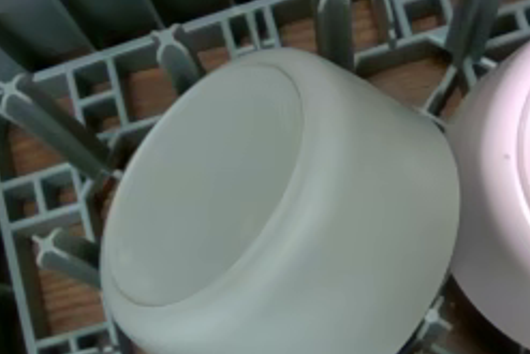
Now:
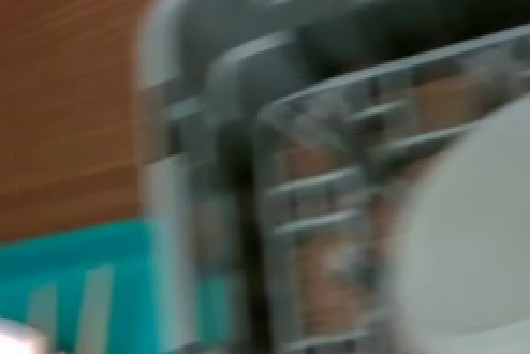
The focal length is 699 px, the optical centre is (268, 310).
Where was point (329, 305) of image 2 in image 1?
[69, 302]
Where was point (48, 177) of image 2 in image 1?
out of view
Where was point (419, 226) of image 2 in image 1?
[122, 209]
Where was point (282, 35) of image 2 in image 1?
out of view
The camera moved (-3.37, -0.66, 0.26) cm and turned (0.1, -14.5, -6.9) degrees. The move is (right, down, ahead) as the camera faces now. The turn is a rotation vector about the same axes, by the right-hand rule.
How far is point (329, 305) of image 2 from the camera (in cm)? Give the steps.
Same point in image 1: (69, 302)
Lens distortion: small
Corrected for the turn = (69, 302) rotated by (-0.1, 14.5, 6.9) degrees = (253, 291)
Shift in x = 253 - 329 = -76 px
Pixels from centre = 253 - 268 = -15 px
Depth = (focal length · move right - pixels from centre · move ahead) / shift = (699 · (-3.37) - (-15) · 0.26) / (-76) = (-2355.63 - (-3.9)) / (-76) = -2351.73 / (-76) = 30.9 cm
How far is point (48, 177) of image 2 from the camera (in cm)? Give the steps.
Same point in image 1: out of view, so can't triangulate
Estimated depth ≈ 39.0 cm
